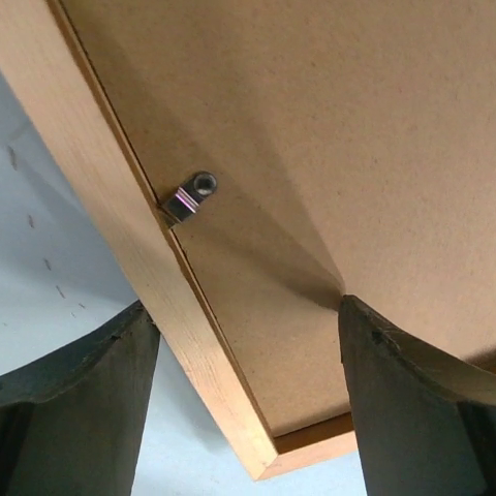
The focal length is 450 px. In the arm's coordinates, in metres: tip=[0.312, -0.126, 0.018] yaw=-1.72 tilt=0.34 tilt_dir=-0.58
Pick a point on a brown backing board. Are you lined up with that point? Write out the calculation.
Brown backing board: pixel (442, 142)
Where the gripper would land: (250, 303)
Gap right in the image ≈ 0.056 m
Gap up in the image ≈ 0.054 m
Image right, in the arm's axes = (cos(yaw), sin(yaw)) = (cos(-1.72), sin(-1.72)) = (-0.149, -0.989)
Image up, in the arm's axes = (-sin(yaw), cos(yaw)) = (0.989, -0.149)
Move = gap right × image right + gap up × image up = 0.056 × (-0.149, -0.989) + 0.054 × (0.989, -0.149) = (0.045, -0.063) m
Target = tip + move = (0.312, -0.126) + (0.045, -0.063) = (0.357, -0.189) m
Length of the move = √(0.045² + (-0.063)²) = 0.077 m
Lined up (within 0.02 m)? 0.077 ≥ 0.02, so no
